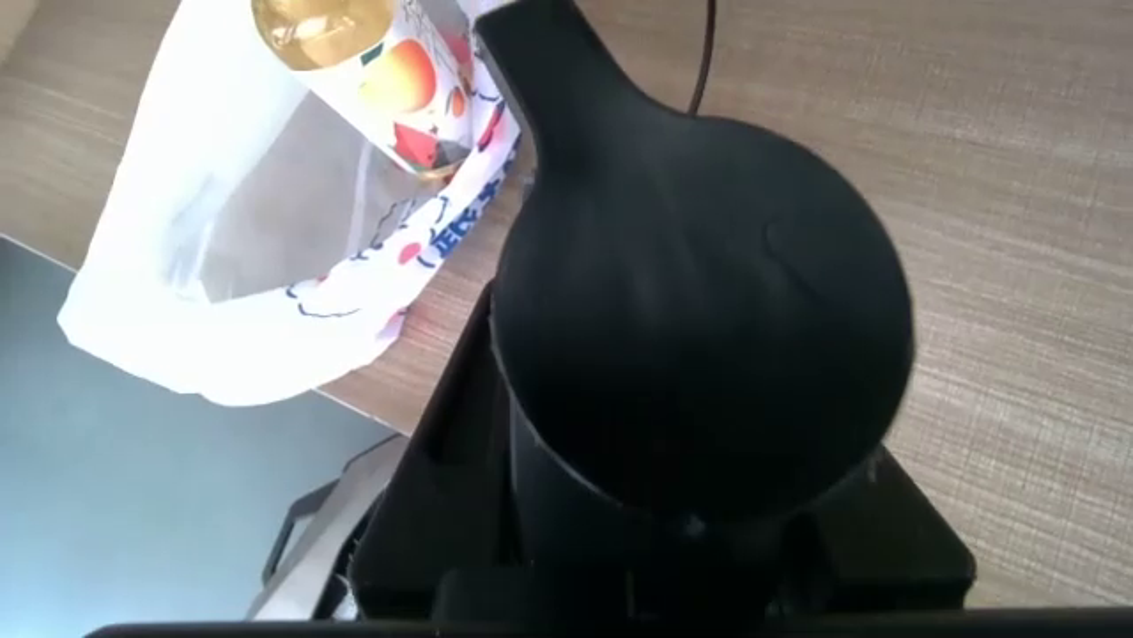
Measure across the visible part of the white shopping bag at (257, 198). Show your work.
Actual size ≈ 17.5 cm
Edge pixels: (127, 149), (438, 266)
Size in the image = √((438 - 127)² + (266 - 149)²) = 332 px
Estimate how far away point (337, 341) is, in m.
0.31
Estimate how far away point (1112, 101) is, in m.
0.28
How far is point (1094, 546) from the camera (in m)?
0.23
